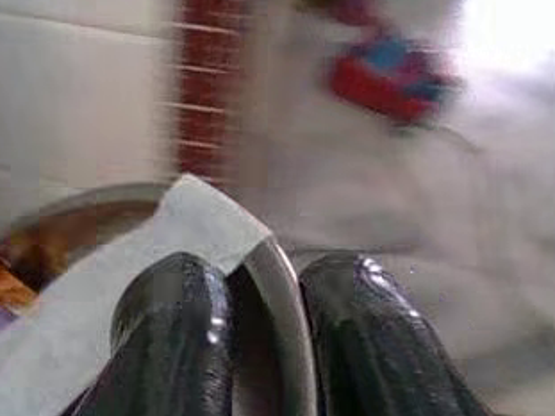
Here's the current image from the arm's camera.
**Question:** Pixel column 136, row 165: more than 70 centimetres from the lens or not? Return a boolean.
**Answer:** True

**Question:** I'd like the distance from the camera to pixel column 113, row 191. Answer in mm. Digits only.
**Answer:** 155

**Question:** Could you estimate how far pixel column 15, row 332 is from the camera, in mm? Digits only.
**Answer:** 129

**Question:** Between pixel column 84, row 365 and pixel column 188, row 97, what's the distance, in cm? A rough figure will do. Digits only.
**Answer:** 73

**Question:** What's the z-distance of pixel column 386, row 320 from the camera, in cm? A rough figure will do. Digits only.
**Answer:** 8

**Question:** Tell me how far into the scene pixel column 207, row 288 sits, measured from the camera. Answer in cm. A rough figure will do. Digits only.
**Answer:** 8

